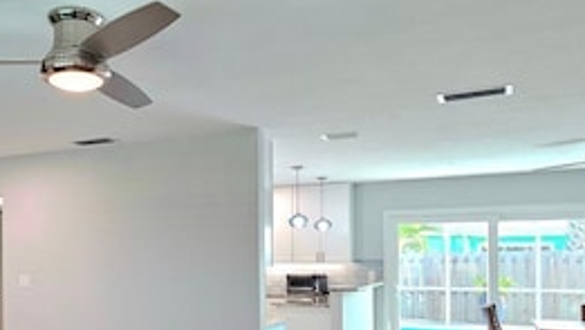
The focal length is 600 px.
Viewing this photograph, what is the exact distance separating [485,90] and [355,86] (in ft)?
2.69

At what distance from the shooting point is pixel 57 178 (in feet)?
17.6

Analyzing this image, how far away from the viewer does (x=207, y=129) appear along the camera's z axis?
471 cm

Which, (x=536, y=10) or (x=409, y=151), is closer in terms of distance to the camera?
(x=536, y=10)

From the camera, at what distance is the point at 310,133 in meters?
5.04

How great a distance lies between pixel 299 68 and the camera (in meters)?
3.35

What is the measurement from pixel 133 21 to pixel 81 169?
360cm

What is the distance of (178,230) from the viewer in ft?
16.0

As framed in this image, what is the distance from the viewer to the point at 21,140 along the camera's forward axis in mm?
4756

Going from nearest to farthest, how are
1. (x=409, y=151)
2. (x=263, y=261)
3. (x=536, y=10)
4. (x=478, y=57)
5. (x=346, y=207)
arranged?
(x=536, y=10) → (x=478, y=57) → (x=263, y=261) → (x=409, y=151) → (x=346, y=207)

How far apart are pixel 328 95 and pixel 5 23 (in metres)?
2.02

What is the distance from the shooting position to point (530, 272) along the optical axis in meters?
7.99

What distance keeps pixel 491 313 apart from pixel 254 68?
3759 mm

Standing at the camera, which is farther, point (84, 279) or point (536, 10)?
point (84, 279)

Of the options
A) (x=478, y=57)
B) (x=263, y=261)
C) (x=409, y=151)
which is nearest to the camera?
(x=478, y=57)

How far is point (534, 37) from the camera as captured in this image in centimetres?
313

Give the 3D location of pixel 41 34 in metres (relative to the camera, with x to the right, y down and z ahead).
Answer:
(-1.11, -0.57, 2.61)

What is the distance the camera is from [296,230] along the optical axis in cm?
845

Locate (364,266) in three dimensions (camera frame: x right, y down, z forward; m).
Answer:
(0.89, 1.37, 8.26)

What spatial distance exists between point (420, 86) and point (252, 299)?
1.92 metres

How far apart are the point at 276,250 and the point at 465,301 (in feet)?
8.09

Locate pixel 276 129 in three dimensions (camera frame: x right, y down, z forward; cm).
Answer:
(-16, -25, 479)
